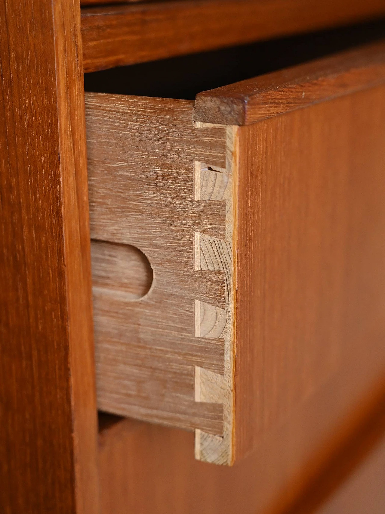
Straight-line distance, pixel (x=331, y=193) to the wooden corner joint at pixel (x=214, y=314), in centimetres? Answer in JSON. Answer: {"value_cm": 11}
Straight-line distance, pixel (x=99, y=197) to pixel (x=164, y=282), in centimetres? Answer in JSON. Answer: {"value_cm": 4}
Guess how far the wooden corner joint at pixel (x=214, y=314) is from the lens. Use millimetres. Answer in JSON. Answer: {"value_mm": 424}
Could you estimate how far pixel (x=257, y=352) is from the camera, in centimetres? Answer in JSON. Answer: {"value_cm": 45}
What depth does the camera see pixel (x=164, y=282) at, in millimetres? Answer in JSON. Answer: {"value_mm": 433}
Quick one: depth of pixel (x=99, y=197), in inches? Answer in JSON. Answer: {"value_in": 17}
